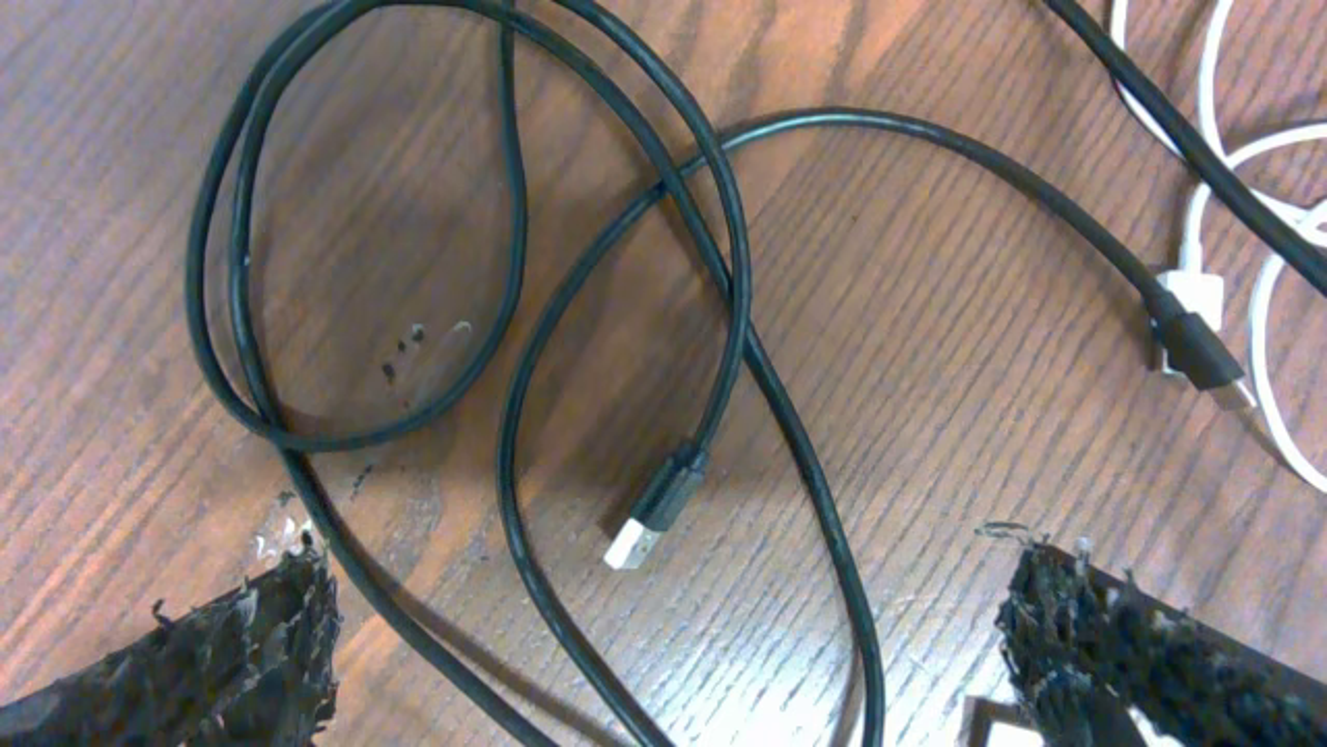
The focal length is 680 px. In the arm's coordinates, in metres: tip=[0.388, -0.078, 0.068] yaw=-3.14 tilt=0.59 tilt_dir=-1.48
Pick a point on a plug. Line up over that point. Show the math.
Plug: pixel (679, 476)
Going straight down, the gripper lands at: (674, 557)
Error right in the picture ≈ 0.001 m
Error up in the picture ≈ 0.020 m
Picture right, in the arm's axes = (cos(yaw), sin(yaw)) = (cos(-3.14), sin(-3.14)) = (-1.000, -0.002)
Picture up, in the arm's axes = (-sin(yaw), cos(yaw)) = (0.002, -1.000)
Move = error right · picture right + error up · picture up = 0.001 · (-1.000, -0.002) + 0.020 · (0.002, -1.000) = (-0.001, -0.020) m
Target = tip + move = (0.388, -0.078) + (-0.001, -0.020) = (0.387, -0.098) m
Length of the move = √((-0.001)² + (-0.020)²) = 0.02002 m
Lined up already (within 0.02 m)? 0.02002 ≥ 0.02, so no
